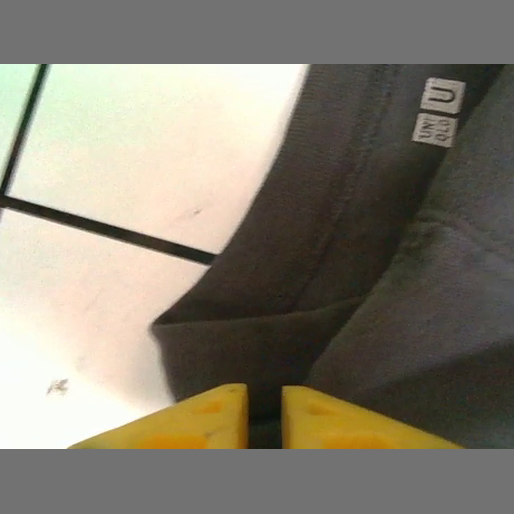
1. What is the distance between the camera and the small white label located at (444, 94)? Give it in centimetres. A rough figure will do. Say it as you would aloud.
twelve centimetres
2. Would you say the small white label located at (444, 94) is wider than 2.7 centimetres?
nope
